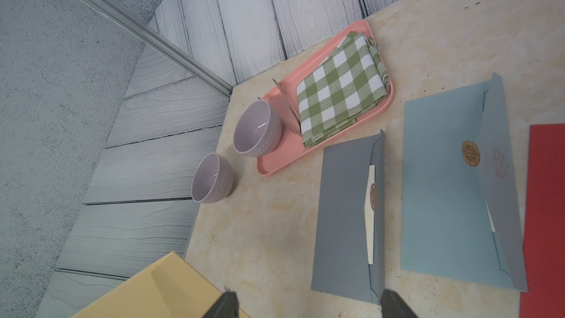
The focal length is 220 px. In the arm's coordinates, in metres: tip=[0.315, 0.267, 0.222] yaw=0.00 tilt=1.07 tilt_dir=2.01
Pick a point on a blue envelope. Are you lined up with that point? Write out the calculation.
Blue envelope: pixel (444, 181)
Going straight down, the gripper lands at: (428, 291)
Offset right in the image: about 0.040 m
Offset up in the image: about 0.111 m
Image right, in the arm's axes = (cos(yaw), sin(yaw)) = (cos(0.00), sin(0.00)) = (1.000, 0.000)
Image up, in the arm's axes = (-sin(yaw), cos(yaw)) = (0.000, 1.000)
Move = offset right * image right + offset up * image up = 0.040 * (1.000, 0.000) + 0.111 * (0.000, 1.000) = (0.040, 0.111) m
Target = tip + move = (0.315, 0.267) + (0.040, 0.111) = (0.355, 0.378) m
Distance to move = sqrt(0.040^2 + 0.111^2) = 0.118 m
Lined up (within 0.02 m)? 0.118 >= 0.02, so no
